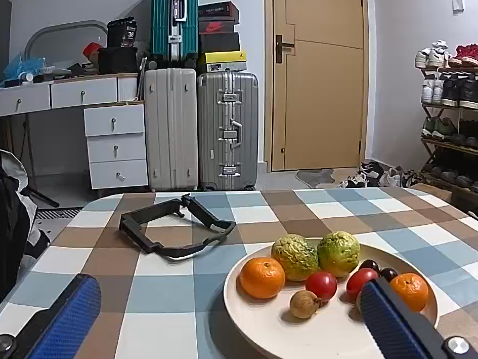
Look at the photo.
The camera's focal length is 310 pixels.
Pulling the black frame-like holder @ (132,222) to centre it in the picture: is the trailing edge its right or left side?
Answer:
Left
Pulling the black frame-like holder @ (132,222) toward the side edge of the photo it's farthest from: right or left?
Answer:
Right
